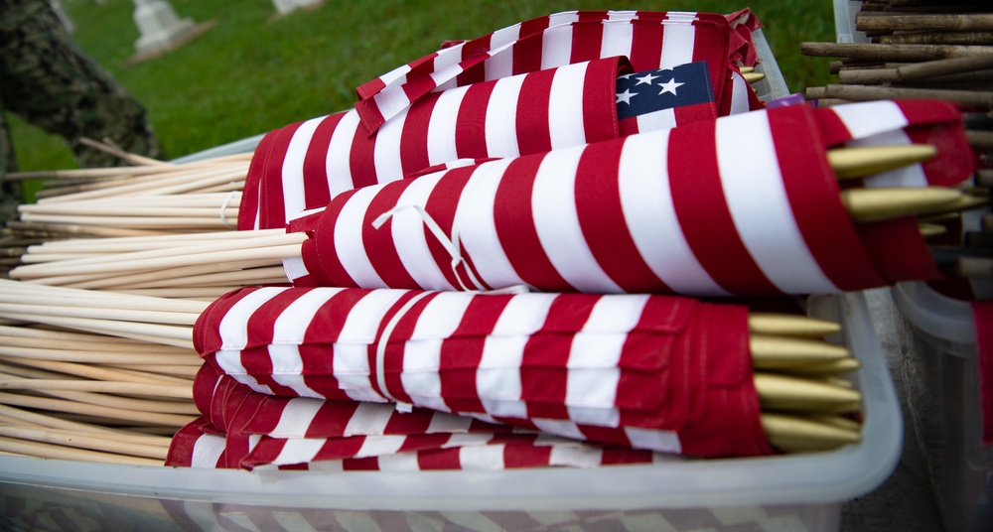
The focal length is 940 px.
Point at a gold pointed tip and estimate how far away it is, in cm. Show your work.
Pixel: (897, 201)
Edges: (844, 204), (962, 197)
Span in the image = sqrt((962 - 844)^2 + (204 - 197)^2) = 118 px
Real span ≈ 5.2 cm
Depth = focal length * real span / span in the image = 940 * 5.2 / 118 = 41.4 cm
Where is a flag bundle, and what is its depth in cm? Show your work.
Pixel: (646, 210)
Edges: (284, 260), (969, 171)
Span in the image = sqrt((969 - 284)^2 + (260 - 171)^2) = 691 px
Real span ≈ 34.7 cm
Depth = focal length * real span / span in the image = 940 * 34.7 / 691 = 47.2 cm
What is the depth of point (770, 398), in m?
0.424
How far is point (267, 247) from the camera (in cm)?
62.8
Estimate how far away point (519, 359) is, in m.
0.468
